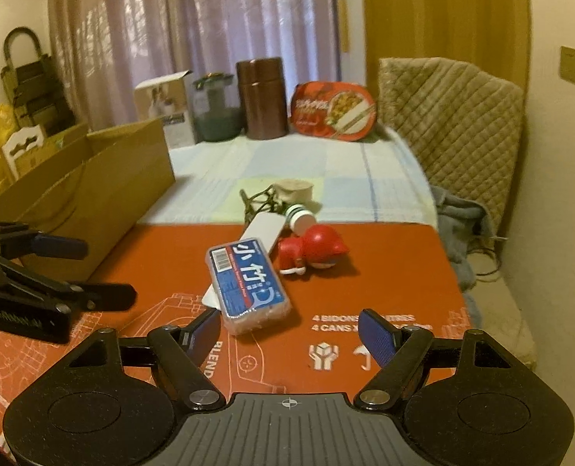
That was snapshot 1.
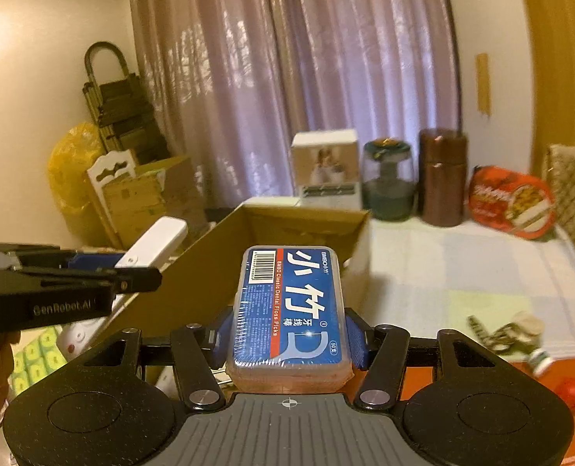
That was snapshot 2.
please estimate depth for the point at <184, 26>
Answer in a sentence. Relative to the camera, the point at <184, 26> sits at a depth of 134.2 centimeters.
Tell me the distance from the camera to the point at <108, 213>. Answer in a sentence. Measured from the camera, the point at <108, 213> is 123.9 centimeters away.
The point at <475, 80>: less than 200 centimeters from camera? yes
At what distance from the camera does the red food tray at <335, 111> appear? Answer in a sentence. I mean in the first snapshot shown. The depth of the red food tray at <335, 111> is 59.1 centimeters.
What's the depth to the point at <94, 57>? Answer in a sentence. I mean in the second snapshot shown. Along the camera's viewing axis, the point at <94, 57> is 130.4 centimeters out.
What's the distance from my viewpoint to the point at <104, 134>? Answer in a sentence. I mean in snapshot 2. The z-distance from the camera to the point at <104, 134> is 140.1 centimeters.
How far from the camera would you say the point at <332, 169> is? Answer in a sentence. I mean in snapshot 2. Relative to the camera, the point at <332, 169> sits at a depth of 57.4 centimeters.
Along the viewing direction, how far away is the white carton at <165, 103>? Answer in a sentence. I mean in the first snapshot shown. The scene depth at the white carton at <165, 103> is 60.9 centimeters.
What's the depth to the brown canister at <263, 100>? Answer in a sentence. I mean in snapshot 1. From the lens, the brown canister at <263, 100> is about 60.8 centimeters away.
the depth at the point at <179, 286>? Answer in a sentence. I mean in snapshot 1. The point at <179, 286> appears at a camera distance of 30.2 centimeters.
